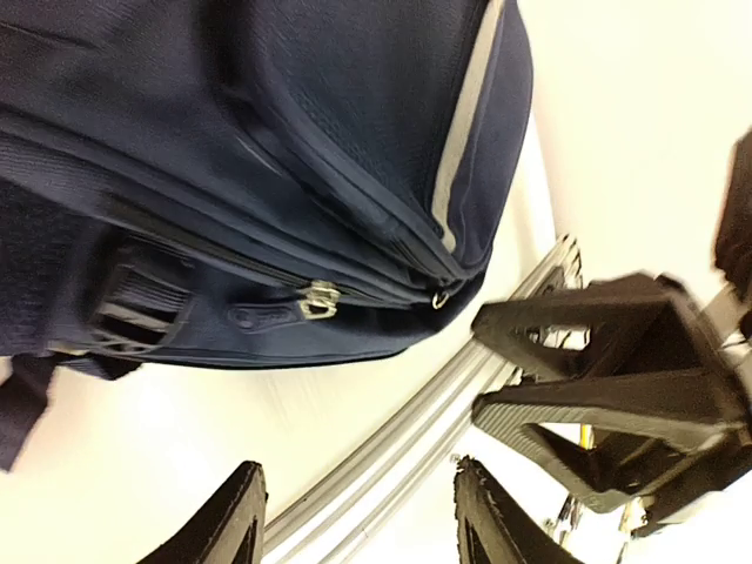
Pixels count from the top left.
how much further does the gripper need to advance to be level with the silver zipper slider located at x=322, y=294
Approx. 5.9 centimeters.

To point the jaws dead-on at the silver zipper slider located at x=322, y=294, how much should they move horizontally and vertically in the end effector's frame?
You'd move 1.6 centimeters to the left and 2.2 centimeters up.

